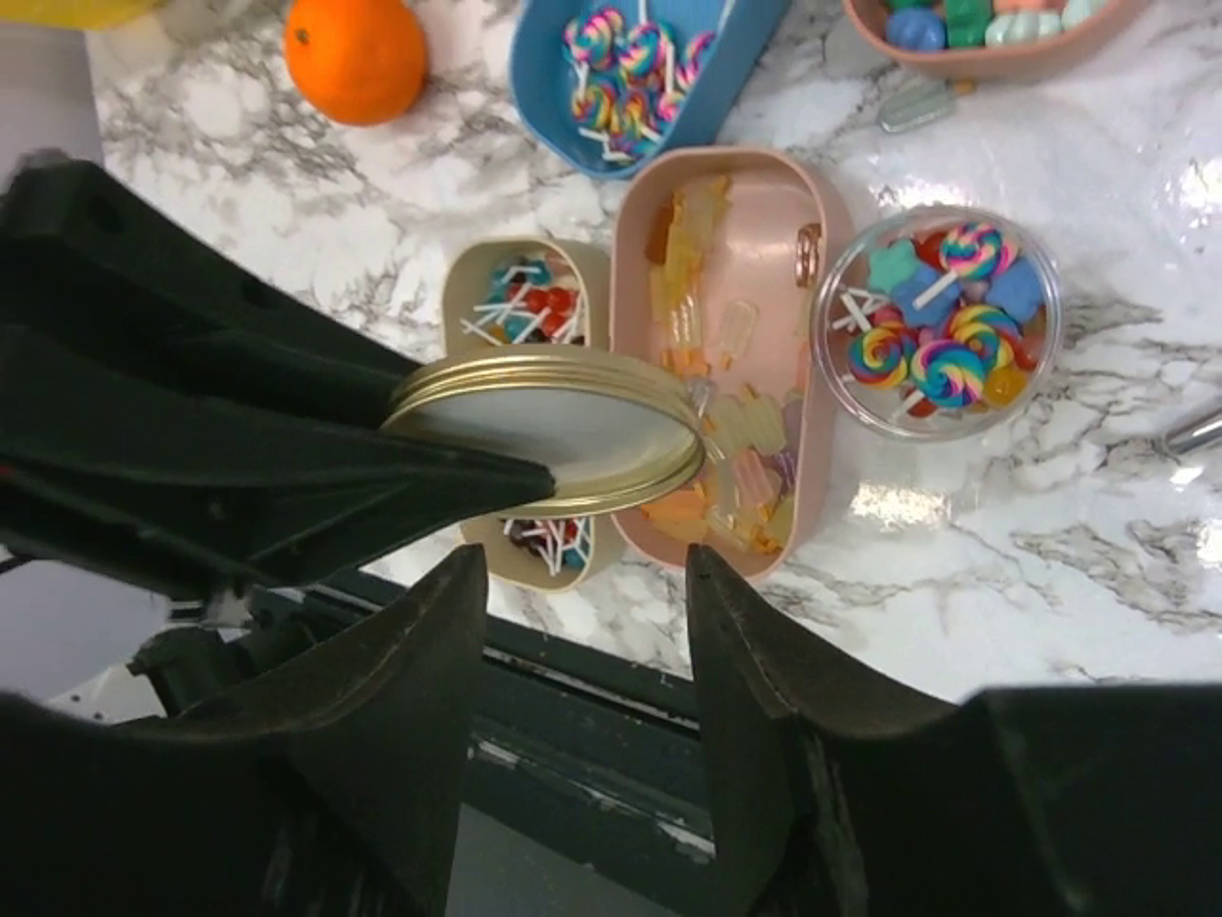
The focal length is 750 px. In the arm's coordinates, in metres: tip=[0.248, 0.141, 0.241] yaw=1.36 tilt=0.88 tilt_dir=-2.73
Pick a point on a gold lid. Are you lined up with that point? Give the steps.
Gold lid: at (608, 421)
Going straight down, the gripper lands at: (899, 422)
Error right in the image ≈ -0.015 m
Error up in the image ≈ 0.023 m
Image right, in the arm's axes = (cos(yaw), sin(yaw)) = (cos(1.36), sin(1.36)) = (0.209, 0.978)
Image up, in the arm's axes = (-sin(yaw), cos(yaw)) = (-0.978, 0.209)
Move = error right · image right + error up · image up = -0.015 · (0.209, 0.978) + 0.023 · (-0.978, 0.209) = (-0.026, -0.010) m
Goal = tip + move = (0.248, 0.141) + (-0.026, -0.010) = (0.222, 0.131) m
Distance to move = √((-0.026)² + (-0.010)²) = 0.028 m
Lined up (within 0.02 m)? 0.028 ≥ 0.02, so no
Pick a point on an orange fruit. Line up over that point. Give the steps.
Orange fruit: at (354, 52)
Going straight down, the gripper lands at: (899, 422)
Error right in the image ≈ -0.271 m
Error up in the image ≈ 0.186 m
Image right, in the arm's axes = (cos(yaw), sin(yaw)) = (cos(1.36), sin(1.36)) = (0.209, 0.978)
Image up, in the arm's axes = (-sin(yaw), cos(yaw)) = (-0.978, 0.209)
Move = error right · image right + error up · image up = -0.271 · (0.209, 0.978) + 0.186 · (-0.978, 0.209) = (-0.239, -0.226) m
Goal = tip + move = (0.248, 0.141) + (-0.239, -0.226) = (0.009, -0.085) m
Distance to move = √((-0.239)² + (-0.226)²) = 0.329 m
Lined up already (within 0.02 m)? 0.329 ≥ 0.02, so no
